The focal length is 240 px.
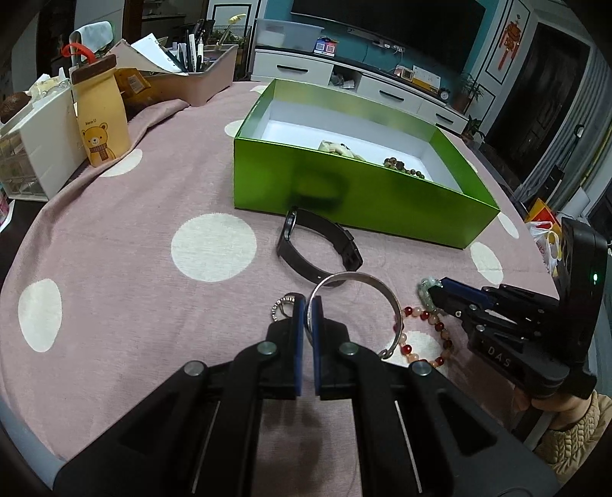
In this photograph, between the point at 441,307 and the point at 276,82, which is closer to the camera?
the point at 441,307

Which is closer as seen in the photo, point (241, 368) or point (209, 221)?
point (241, 368)

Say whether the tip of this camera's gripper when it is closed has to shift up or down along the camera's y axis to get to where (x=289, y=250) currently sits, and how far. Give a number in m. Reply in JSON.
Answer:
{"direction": "up", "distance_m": 0.029}

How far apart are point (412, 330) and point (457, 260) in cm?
12.2

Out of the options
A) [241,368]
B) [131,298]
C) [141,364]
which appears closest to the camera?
[241,368]

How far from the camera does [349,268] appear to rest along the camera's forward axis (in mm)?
189

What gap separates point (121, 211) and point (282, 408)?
0.725 ft

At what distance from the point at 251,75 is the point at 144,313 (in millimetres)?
1885

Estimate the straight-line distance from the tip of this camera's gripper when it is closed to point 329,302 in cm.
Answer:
4.7

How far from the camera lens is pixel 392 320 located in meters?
0.17

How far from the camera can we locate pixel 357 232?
224mm

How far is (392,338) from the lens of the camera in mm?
164

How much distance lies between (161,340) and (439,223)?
263mm

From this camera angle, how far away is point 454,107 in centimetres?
174.8

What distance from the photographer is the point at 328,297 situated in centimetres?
17.5

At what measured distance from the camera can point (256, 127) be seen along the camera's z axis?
228 millimetres

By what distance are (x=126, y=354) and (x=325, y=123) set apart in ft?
1.23

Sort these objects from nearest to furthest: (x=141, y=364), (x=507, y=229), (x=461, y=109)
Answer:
1. (x=141, y=364)
2. (x=507, y=229)
3. (x=461, y=109)

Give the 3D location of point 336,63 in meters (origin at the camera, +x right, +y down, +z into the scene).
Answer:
(0.232, -1.350, 1.382)

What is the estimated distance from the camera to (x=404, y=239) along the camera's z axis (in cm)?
23.4

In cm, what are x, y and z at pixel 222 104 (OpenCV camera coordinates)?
(-15.1, -24.8, 35.1)

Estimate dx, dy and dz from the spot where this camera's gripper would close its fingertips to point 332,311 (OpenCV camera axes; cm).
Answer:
(2.0, 1.6, 3.9)

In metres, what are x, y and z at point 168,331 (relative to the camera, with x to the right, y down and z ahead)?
(-0.093, 0.060, 0.131)

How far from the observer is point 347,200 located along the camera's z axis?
19.7 centimetres

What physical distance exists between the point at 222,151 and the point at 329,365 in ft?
0.87

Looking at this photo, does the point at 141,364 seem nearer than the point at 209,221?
Yes

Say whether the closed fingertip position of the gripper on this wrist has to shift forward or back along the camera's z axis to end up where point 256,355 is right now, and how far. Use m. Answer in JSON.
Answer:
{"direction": "back", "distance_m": 0.055}
